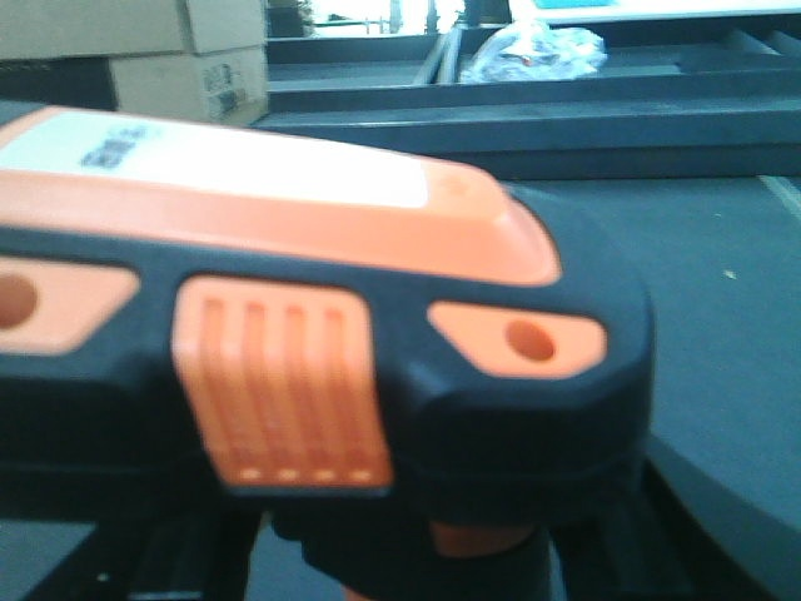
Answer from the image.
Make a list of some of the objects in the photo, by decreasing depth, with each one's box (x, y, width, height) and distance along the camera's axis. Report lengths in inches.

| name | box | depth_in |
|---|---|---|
| clear plastic bag | [461, 20, 146, 63] | 54.7 |
| cardboard box | [0, 46, 268, 79] | 35.3 |
| cardboard box | [0, 0, 265, 60] | 30.6 |

